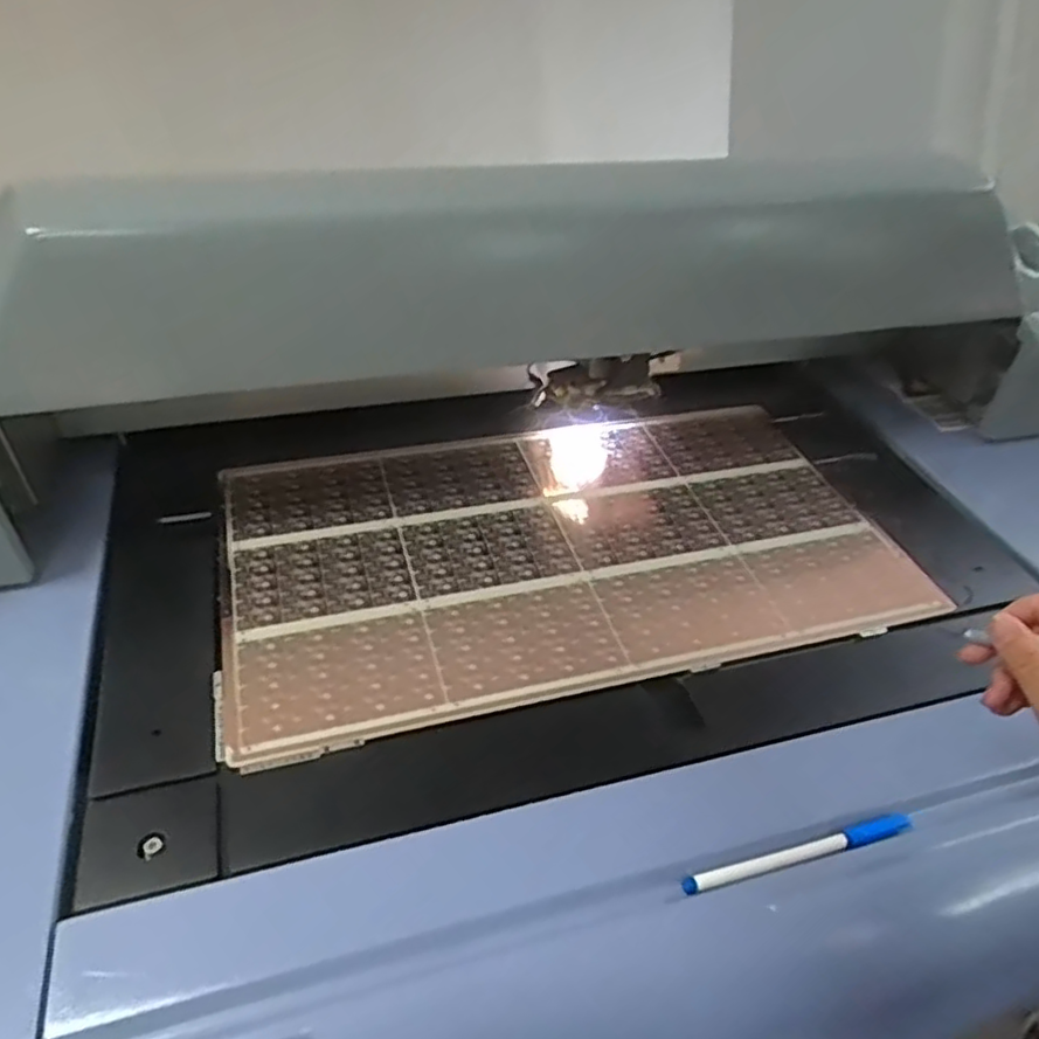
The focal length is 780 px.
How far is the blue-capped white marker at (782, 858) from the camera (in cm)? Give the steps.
Opposite edges: (683, 889), (909, 820)
Physical size parallel to the image plane: about 14.8 cm
Apparent size = sqrt((909 - 683)^2 + (889 - 820)^2) = 236 px
Depth = focal length * physical size / apparent size = 780 * 14.8 / 236 = 48.9 cm
